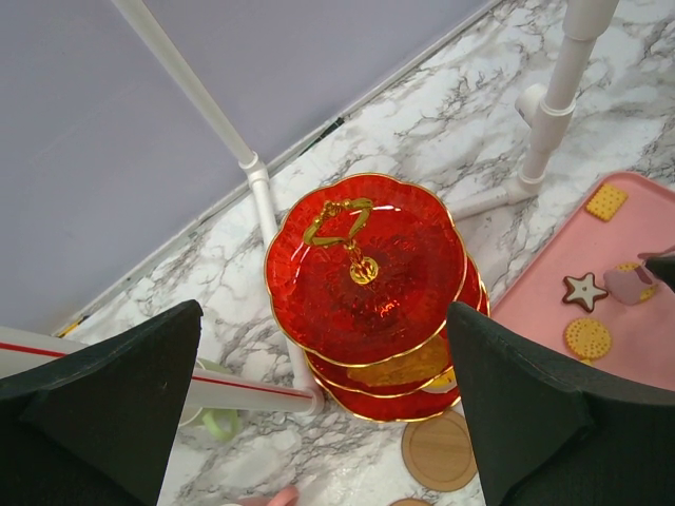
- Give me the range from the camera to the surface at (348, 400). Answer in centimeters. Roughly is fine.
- About 49 centimeters
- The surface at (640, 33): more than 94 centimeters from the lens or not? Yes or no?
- No
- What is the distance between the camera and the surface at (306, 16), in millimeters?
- About 544 millimeters
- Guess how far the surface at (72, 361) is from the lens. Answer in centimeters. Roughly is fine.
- About 9 centimeters
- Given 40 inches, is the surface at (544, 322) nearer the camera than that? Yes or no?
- Yes
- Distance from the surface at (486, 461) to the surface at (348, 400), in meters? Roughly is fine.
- About 0.40 meters
